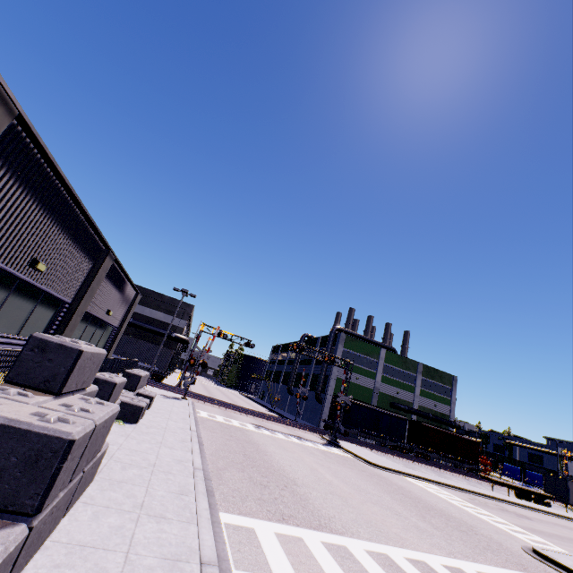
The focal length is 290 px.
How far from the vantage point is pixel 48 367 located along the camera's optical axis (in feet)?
18.2

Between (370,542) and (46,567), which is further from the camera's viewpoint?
(370,542)

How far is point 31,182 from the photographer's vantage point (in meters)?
6.54

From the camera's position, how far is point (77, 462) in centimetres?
448

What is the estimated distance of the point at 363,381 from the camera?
46750 mm

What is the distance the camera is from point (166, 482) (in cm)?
795

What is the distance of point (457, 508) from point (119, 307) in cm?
2419

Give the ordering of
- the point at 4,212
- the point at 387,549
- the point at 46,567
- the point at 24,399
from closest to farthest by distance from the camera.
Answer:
the point at 46,567, the point at 24,399, the point at 4,212, the point at 387,549

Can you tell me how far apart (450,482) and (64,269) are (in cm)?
3511

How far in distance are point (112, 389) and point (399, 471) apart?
24.3 meters

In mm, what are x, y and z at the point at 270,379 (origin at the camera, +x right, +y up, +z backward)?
(-4043, -23914, -73938)

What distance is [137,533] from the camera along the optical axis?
17.6 ft

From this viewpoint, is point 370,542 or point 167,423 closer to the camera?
point 370,542

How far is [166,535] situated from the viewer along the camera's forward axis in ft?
18.2

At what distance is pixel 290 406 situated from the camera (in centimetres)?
5588

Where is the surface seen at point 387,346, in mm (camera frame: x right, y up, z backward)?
(17853, -10553, -50781)

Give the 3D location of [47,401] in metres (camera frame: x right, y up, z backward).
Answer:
(-4.30, -2.06, -5.14)

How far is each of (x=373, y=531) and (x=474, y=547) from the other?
5.16 m

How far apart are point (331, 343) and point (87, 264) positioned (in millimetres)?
40885

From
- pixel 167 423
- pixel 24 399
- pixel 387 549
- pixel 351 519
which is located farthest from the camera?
pixel 167 423

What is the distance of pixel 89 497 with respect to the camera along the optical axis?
19.9 feet

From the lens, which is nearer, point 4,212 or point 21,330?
point 4,212

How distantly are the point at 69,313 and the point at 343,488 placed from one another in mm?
14584
